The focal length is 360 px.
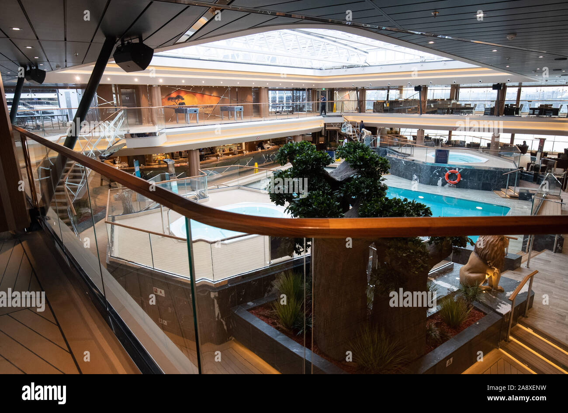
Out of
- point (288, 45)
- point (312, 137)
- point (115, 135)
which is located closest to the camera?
point (115, 135)

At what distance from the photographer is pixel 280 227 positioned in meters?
1.11

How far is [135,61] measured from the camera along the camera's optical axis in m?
4.91

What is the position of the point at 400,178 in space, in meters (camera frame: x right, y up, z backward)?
(5.90, 1.39, -18.28)

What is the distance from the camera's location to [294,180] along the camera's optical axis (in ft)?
15.9

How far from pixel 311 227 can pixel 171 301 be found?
82 cm

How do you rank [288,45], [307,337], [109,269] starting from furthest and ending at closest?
[288,45] > [109,269] > [307,337]

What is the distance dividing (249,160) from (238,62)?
6002mm

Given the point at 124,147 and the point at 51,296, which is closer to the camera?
the point at 51,296

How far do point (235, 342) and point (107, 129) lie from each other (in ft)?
36.0

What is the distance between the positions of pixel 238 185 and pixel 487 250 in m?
13.0

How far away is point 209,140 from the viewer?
51.9 ft

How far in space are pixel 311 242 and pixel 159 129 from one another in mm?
13249

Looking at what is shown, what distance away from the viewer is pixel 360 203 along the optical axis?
15.3 ft

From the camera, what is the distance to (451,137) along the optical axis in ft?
66.6

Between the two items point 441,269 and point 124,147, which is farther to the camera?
point 124,147

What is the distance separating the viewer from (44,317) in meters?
2.27

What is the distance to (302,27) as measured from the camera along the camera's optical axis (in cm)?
525

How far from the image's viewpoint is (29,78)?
8203 mm

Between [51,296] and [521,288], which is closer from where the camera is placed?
[521,288]

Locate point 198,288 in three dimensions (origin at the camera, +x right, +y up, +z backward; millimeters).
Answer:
(-315, -303, -1337)

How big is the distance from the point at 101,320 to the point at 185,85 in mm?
19652

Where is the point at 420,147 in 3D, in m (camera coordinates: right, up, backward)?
(6.51, 2.80, -17.34)
